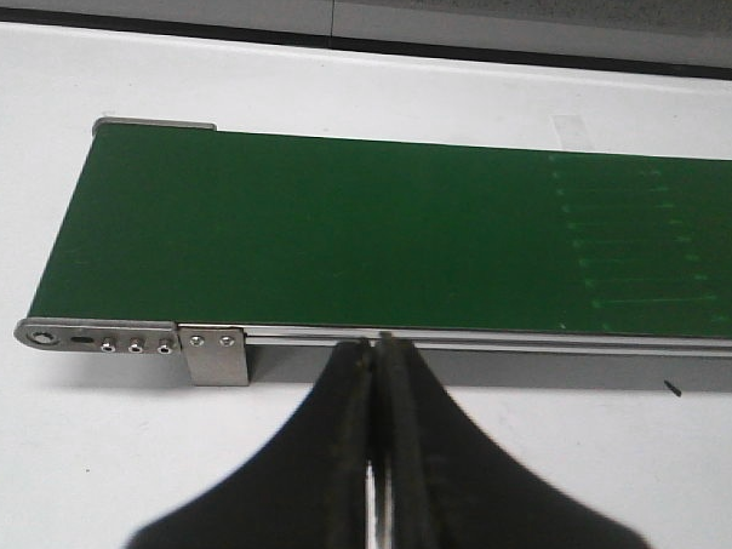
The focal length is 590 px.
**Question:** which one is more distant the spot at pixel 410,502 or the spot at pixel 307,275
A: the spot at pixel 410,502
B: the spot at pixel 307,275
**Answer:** B

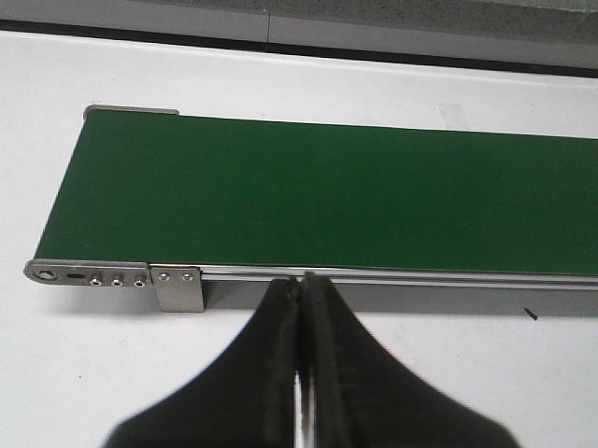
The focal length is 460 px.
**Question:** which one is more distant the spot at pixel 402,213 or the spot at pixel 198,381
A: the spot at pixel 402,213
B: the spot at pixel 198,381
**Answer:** A

